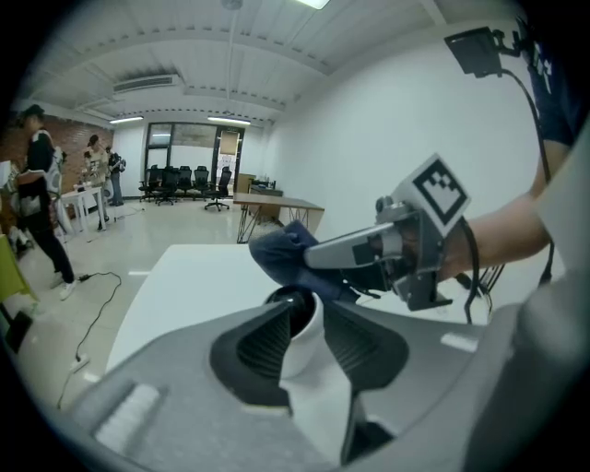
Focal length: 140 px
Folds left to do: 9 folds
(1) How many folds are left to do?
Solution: 9 folds
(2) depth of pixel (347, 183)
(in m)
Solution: 1.30 m.
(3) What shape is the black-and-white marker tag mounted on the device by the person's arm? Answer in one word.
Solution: Square
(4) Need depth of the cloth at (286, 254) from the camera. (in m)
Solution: 0.15 m.
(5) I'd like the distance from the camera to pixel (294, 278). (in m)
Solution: 0.15 m.
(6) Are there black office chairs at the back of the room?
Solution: Yes, there are.
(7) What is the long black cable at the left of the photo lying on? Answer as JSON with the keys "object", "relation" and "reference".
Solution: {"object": "black cable", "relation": "on", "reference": "floor"}
